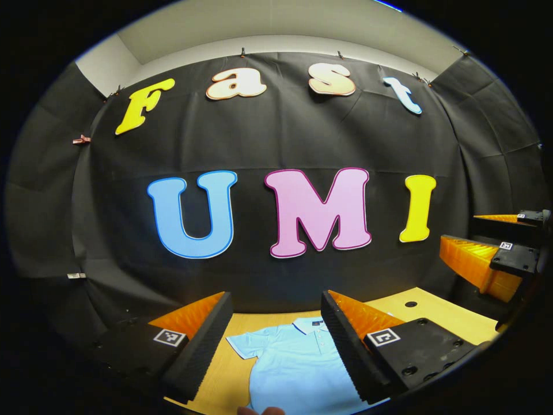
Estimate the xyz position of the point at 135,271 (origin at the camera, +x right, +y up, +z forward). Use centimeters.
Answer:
(-61.4, -31.1, 57.9)

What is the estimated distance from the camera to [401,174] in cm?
59.2

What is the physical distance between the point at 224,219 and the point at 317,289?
445mm

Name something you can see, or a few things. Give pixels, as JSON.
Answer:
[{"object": "table", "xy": [428, 311]}]

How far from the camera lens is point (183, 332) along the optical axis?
7.2cm

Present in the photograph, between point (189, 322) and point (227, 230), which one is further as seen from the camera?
point (227, 230)

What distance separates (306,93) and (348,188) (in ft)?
1.542

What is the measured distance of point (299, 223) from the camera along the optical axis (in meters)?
0.594

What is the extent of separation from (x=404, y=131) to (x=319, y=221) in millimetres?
593

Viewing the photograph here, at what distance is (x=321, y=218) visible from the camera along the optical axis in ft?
1.931

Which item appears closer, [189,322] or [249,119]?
[189,322]

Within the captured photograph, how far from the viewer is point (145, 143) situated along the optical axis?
0.564 m

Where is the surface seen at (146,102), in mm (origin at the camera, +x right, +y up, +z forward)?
(-619, 572, 572)

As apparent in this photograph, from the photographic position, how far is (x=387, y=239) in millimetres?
598

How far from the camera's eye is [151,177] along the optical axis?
0.562m

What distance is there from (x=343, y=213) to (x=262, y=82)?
2.267 ft

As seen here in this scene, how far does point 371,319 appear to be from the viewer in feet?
0.274
